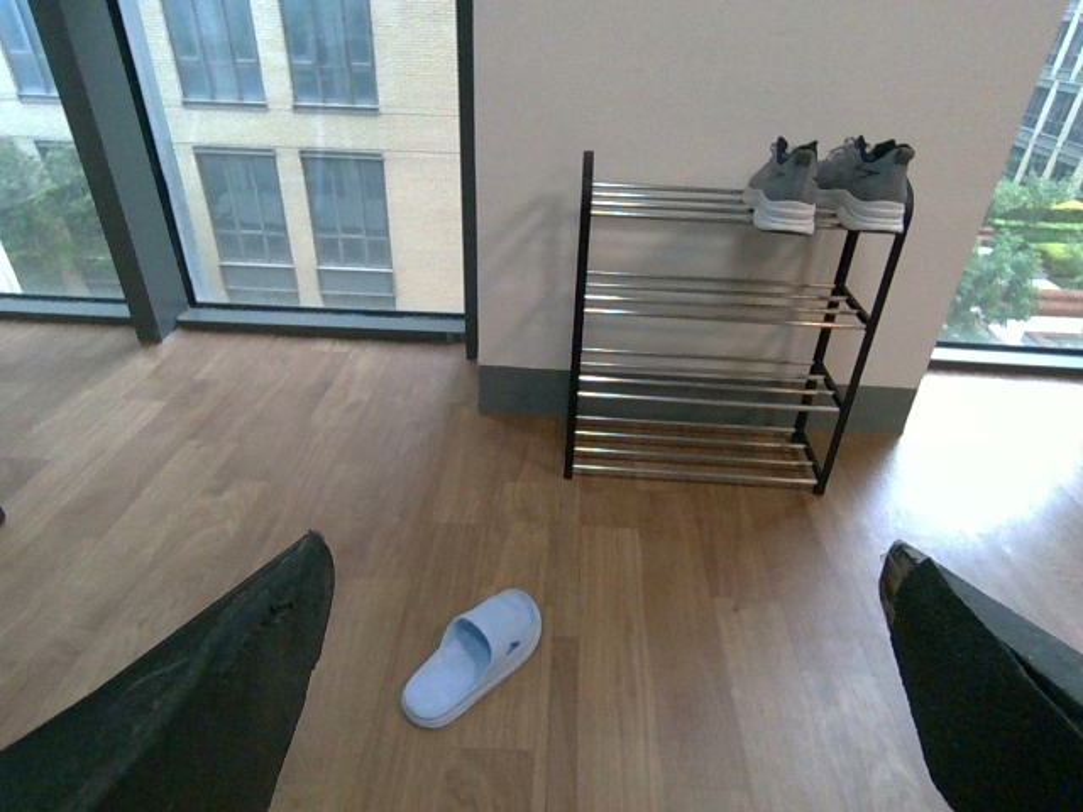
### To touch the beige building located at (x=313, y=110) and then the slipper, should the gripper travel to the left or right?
right

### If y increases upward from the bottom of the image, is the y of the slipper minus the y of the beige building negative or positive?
negative

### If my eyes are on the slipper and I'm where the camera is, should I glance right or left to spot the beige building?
left

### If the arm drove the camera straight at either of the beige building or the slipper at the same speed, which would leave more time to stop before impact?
the beige building

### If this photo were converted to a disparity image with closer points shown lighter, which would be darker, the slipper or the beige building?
the beige building

